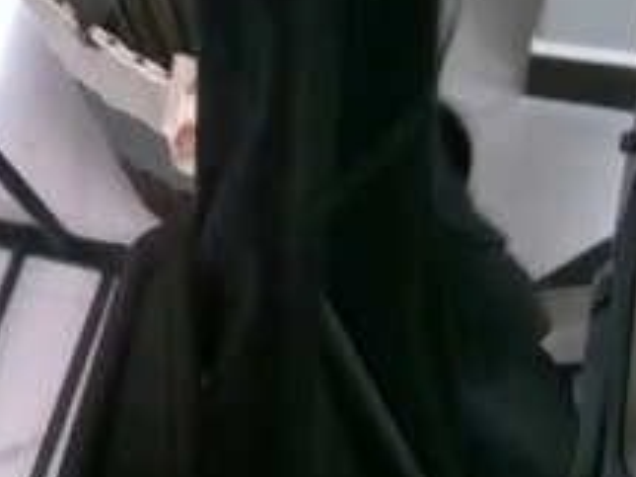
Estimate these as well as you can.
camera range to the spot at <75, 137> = 1.314 m.
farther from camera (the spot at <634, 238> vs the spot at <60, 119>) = The spot at <60, 119>.
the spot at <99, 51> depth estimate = 0.830 m.
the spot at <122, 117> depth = 0.963 m.
